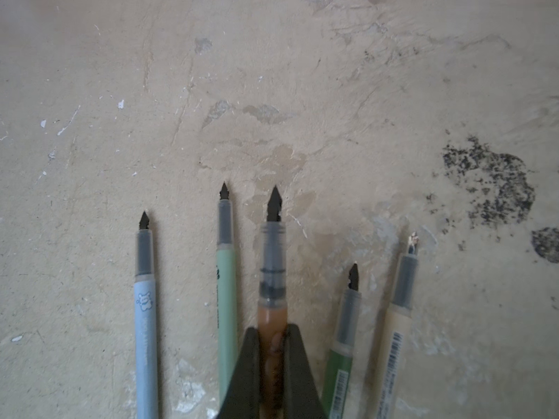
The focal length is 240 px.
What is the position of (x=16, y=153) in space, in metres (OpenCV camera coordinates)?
(-0.219, -0.044, 0.183)

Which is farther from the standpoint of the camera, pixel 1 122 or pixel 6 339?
pixel 1 122

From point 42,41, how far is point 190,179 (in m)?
0.229

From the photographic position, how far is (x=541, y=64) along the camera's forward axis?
17.8 cm

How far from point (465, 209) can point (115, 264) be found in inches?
8.87

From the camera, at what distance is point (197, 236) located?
0.154 metres

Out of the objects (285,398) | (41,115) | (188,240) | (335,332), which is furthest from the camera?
(41,115)

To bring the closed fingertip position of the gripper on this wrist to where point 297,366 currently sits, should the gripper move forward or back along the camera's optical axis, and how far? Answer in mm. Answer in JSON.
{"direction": "back", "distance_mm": 23}

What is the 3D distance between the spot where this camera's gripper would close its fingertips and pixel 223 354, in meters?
0.046

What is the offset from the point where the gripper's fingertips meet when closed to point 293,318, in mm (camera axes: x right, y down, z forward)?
(15, 9, 43)

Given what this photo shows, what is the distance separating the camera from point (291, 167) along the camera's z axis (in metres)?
0.165

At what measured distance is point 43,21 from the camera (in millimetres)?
230

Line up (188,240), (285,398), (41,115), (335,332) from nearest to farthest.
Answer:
(285,398)
(335,332)
(188,240)
(41,115)

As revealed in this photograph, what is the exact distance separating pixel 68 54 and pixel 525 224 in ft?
1.251

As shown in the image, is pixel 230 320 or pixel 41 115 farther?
pixel 41 115

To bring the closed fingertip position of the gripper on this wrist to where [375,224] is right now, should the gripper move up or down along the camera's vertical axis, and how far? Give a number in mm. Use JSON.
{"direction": "up", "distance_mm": 41}

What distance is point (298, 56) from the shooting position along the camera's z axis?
0.194 metres

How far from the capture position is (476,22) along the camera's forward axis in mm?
193

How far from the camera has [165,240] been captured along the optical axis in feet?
0.506

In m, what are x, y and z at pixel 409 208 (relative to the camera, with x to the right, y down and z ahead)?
(0.081, -0.001, 0.153)

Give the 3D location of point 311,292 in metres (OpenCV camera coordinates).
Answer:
(0.018, 0.046, 0.141)

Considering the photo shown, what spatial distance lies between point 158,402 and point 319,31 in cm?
27.1

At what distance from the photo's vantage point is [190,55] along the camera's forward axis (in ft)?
0.662

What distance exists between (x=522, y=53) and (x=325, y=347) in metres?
0.238

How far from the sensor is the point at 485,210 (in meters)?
0.150

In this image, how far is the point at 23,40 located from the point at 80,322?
0.277m

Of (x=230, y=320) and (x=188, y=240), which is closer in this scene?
(x=230, y=320)
